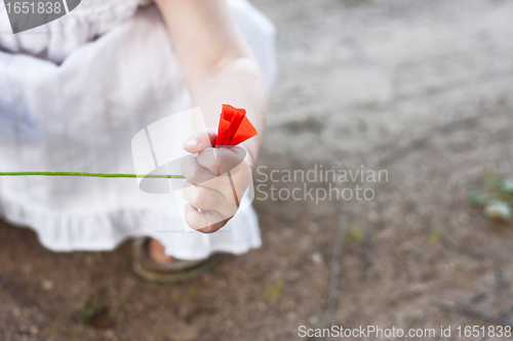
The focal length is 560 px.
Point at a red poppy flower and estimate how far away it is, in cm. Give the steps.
Location: (234, 127)
Endpoints: (230, 144), (238, 109)
Size in the image = sqrt((238 - 230)^2 + (144 - 109)^2) = 36 px
True size ≈ 2.5 cm
Distance = focal length * true size / size in the image = 560 * 2.5 / 36 = 38.9 cm
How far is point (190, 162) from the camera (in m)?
0.400
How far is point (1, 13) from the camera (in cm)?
57.0
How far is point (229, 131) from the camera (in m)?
0.385
